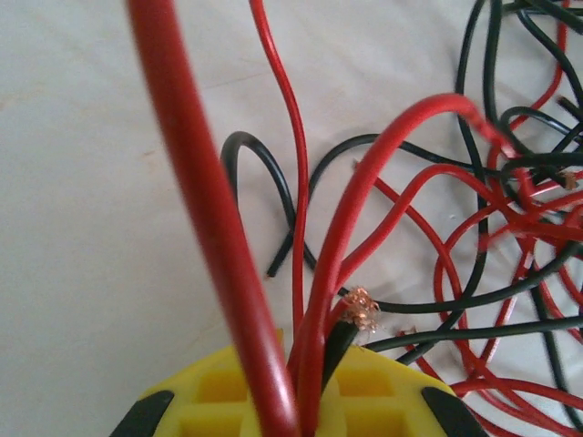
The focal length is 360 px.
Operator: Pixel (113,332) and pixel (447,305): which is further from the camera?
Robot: pixel (447,305)
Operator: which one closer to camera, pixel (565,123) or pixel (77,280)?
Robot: pixel (77,280)
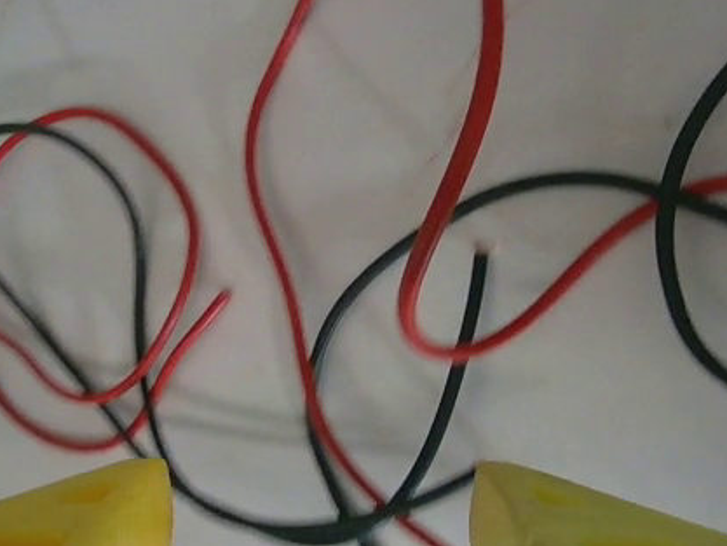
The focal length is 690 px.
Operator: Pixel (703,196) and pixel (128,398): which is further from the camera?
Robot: pixel (128,398)
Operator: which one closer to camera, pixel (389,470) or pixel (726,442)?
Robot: pixel (726,442)
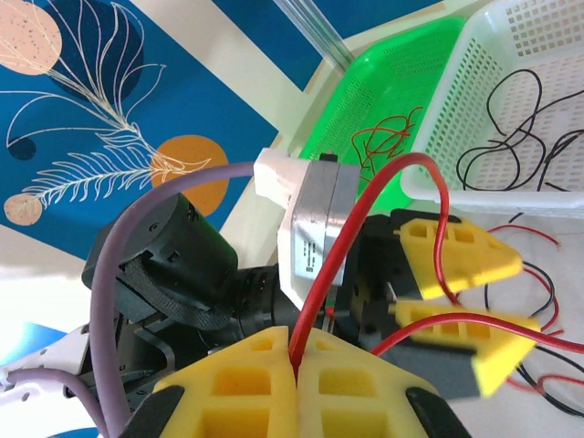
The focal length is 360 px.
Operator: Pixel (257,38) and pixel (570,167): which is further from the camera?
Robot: pixel (257,38)
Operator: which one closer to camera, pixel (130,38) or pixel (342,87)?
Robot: pixel (130,38)
